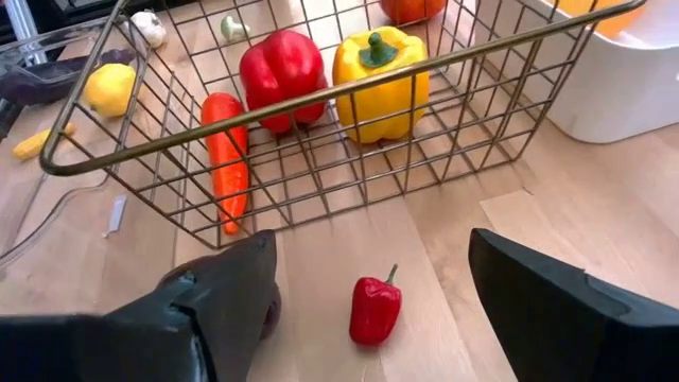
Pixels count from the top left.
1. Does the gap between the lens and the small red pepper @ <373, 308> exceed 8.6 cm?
Yes.
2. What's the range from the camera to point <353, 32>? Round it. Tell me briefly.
Roughly 42 cm from the viewpoint.
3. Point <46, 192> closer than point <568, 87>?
No.
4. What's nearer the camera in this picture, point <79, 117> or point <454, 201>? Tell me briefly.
Point <454, 201>, it seems.
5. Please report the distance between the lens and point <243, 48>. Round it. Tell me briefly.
Close to 45 cm.
